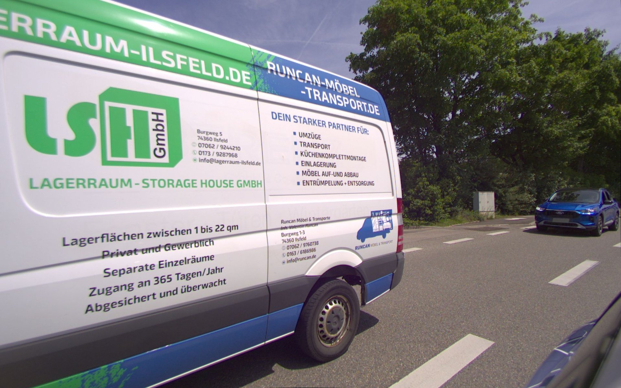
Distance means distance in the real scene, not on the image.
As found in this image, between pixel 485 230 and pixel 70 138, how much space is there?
13.5 metres

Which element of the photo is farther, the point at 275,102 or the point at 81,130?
the point at 275,102

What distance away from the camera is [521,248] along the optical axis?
8.37m

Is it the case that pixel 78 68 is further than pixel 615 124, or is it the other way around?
pixel 615 124

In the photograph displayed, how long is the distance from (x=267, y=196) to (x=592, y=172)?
3342 cm

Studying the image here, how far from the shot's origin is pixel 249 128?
7.85ft

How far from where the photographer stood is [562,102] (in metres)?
19.3

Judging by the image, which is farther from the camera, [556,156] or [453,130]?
[556,156]

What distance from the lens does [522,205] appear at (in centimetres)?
1831

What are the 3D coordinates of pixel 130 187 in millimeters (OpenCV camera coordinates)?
(-1004, -18, 1828)

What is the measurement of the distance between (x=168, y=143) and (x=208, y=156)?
26 cm

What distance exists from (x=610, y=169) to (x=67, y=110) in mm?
39783

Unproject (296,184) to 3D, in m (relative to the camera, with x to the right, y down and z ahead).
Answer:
(-0.08, -0.04, 2.64)

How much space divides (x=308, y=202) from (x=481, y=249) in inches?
290

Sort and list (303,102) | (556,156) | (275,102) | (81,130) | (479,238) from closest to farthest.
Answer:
1. (81,130)
2. (275,102)
3. (303,102)
4. (479,238)
5. (556,156)

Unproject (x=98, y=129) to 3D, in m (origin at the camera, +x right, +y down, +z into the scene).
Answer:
(-1.13, -0.32, 1.75)

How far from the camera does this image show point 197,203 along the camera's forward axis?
2078 millimetres

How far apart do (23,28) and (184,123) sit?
0.86 m

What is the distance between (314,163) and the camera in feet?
9.16

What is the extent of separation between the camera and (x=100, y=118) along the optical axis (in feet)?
5.79

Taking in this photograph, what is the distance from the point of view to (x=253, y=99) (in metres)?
2.43

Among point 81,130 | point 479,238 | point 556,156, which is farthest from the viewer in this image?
point 556,156

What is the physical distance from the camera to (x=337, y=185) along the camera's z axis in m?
2.93
